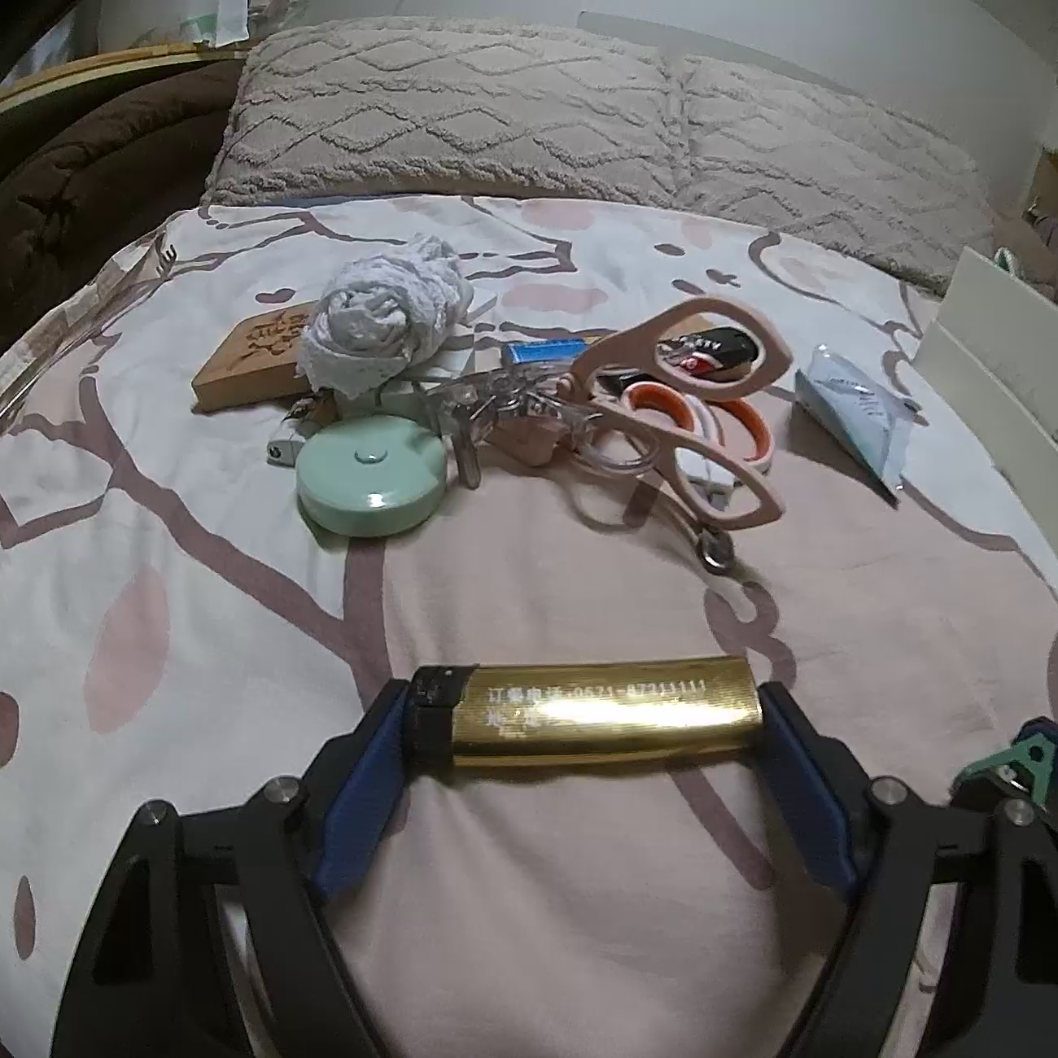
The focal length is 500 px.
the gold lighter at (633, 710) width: 22 mm.
